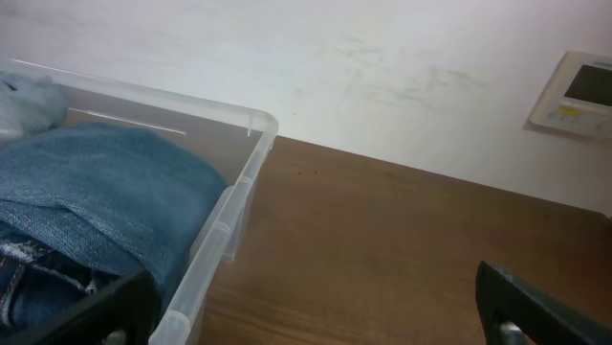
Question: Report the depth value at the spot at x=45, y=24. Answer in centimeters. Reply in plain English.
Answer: The depth of the spot at x=45, y=24 is 59.3 centimeters.

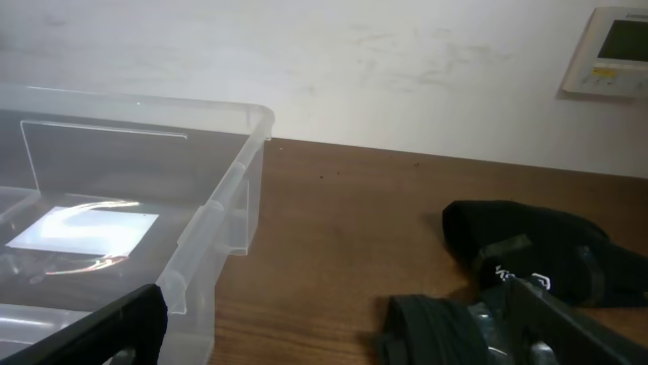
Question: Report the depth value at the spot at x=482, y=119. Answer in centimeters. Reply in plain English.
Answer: The depth of the spot at x=482, y=119 is 56.0 centimeters.

